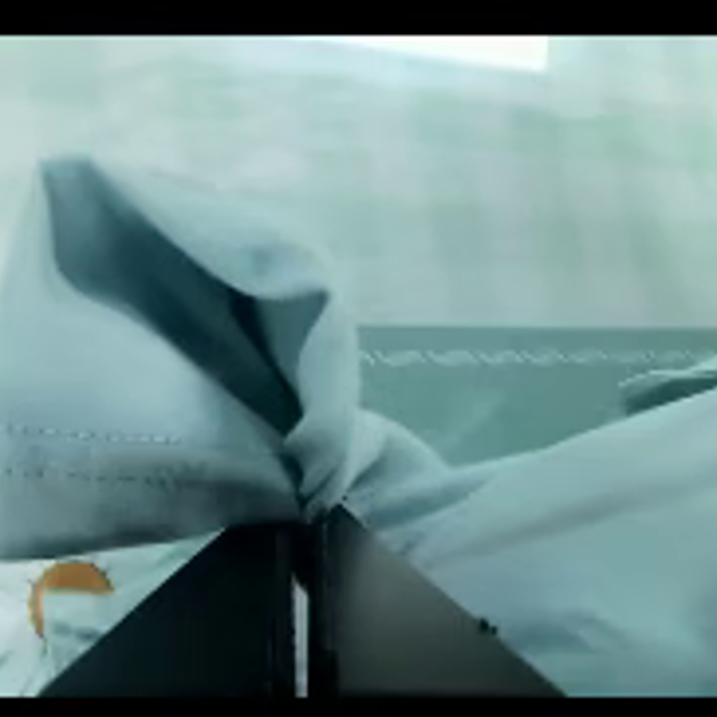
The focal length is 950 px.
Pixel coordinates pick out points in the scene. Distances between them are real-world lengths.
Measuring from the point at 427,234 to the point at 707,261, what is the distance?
229 mm

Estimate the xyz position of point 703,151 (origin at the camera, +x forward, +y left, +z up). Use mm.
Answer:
(709, -252, 151)

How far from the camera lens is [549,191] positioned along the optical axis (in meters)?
0.626

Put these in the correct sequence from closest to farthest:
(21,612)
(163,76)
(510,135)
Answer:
(21,612)
(163,76)
(510,135)

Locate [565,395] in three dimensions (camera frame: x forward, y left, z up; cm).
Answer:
(58.2, -12.5, -2.3)

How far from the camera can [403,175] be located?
57.5cm

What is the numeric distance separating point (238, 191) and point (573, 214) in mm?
234

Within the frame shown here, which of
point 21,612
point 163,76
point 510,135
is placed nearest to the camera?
point 21,612

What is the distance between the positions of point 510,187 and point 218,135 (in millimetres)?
195

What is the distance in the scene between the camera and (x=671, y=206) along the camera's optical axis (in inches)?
26.61

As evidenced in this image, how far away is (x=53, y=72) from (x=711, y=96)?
48.9cm

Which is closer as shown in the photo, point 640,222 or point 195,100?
point 195,100

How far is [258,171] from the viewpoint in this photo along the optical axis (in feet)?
1.733

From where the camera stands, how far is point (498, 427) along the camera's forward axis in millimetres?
551

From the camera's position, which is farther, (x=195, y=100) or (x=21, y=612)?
(x=195, y=100)

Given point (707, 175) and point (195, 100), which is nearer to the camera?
point (195, 100)

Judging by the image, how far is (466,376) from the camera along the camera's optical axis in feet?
1.810

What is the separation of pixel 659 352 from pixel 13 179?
413mm

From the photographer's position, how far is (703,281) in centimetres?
66.9

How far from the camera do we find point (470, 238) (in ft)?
1.916

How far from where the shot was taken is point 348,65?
1.907 feet

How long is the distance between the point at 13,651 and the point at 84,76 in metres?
0.294

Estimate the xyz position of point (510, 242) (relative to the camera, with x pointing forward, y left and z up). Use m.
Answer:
(0.598, -0.094, 0.072)
